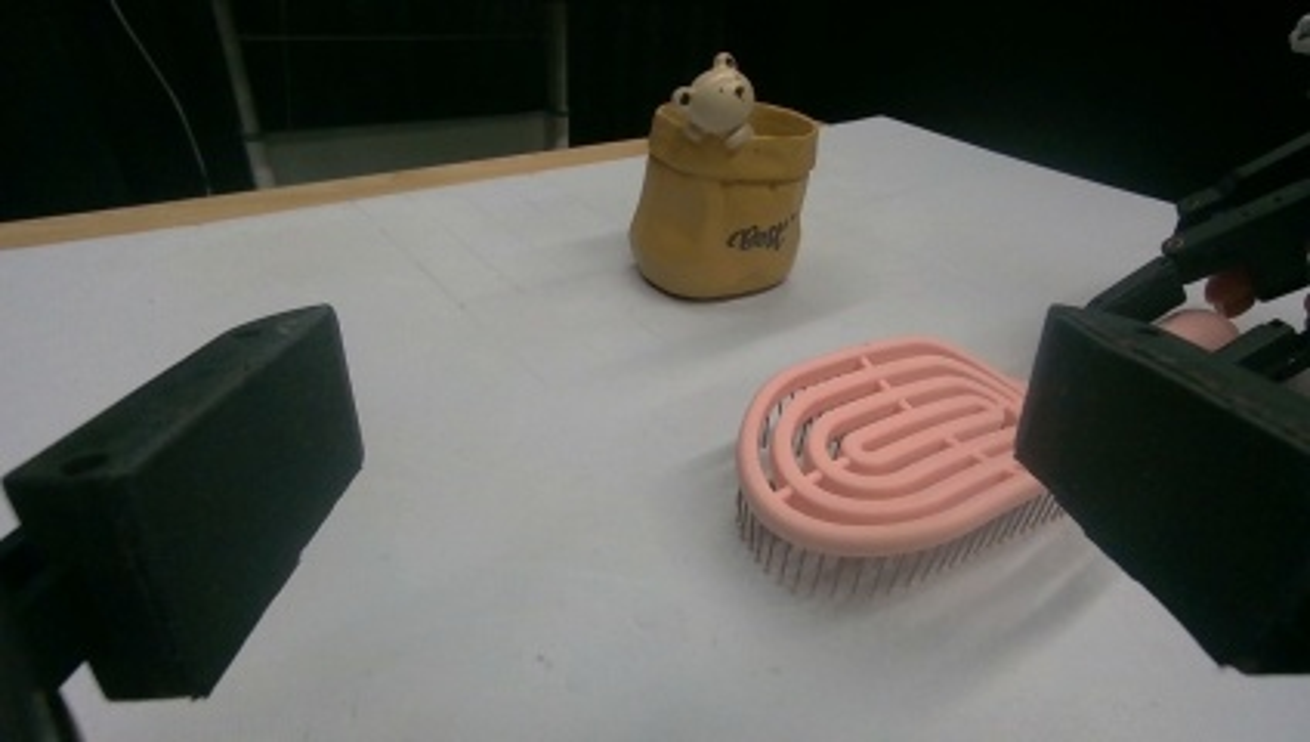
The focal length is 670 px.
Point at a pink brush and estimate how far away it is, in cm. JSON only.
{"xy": [888, 486], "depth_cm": 17.8}
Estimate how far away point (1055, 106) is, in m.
1.122
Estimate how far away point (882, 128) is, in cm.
64.7
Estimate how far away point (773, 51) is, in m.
1.598
